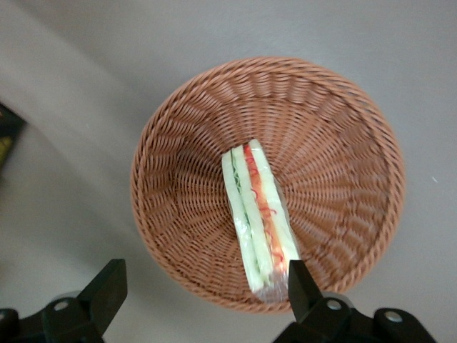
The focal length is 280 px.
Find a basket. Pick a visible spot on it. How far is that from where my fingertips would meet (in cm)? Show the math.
Where the fingertips would meet: at (209, 264), depth ≈ 16.3 cm
Basket: at (327, 139), depth ≈ 32.1 cm
Ahead = object depth - fingertip depth = 32.1 - 16.3 = 15.8 cm
Right of the fingertips ≈ 12.5 cm
Down from the fingertips ≈ -9.4 cm
Straight-line distance = sqrt(ahead^2 + right^2 + down^2) = sqrt(15.8^2 + 12.5^2 + (-9.4)^2) = 22.2 cm
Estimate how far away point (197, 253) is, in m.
0.362
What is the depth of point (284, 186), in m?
0.338
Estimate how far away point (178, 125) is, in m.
0.305
